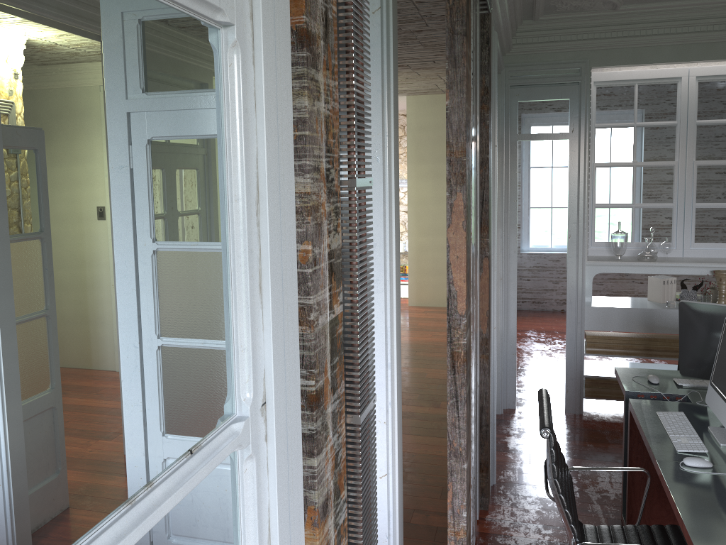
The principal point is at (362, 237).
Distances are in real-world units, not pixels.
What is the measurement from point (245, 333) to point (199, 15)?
0.36 m

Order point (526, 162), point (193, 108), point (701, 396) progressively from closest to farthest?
point (193, 108)
point (701, 396)
point (526, 162)

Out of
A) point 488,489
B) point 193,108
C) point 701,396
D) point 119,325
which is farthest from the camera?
point 488,489

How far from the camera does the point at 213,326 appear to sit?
687 millimetres

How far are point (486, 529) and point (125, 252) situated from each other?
3325mm

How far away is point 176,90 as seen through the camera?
61 cm

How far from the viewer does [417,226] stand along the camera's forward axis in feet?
29.3

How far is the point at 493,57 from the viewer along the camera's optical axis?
3.56m

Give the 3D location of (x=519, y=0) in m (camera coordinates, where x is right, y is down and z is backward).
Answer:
(0.99, -1.49, -3.96)

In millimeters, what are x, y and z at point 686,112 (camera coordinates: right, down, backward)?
(2486, -958, -4821)

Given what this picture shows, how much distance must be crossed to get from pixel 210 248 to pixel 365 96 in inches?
19.5

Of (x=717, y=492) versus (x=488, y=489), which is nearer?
(x=717, y=492)

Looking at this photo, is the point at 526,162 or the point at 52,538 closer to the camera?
the point at 52,538

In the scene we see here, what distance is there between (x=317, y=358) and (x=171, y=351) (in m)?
0.33

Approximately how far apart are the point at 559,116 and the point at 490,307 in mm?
1964

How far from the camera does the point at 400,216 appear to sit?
435 inches

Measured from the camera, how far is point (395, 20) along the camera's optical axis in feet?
8.15

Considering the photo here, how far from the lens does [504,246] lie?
4927mm

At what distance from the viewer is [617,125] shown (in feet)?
16.3

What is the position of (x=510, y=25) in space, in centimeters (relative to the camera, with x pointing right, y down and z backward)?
(94, -134, -399)

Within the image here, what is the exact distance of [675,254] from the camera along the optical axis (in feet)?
16.2

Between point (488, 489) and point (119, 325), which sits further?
point (488, 489)

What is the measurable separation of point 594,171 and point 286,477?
186 inches
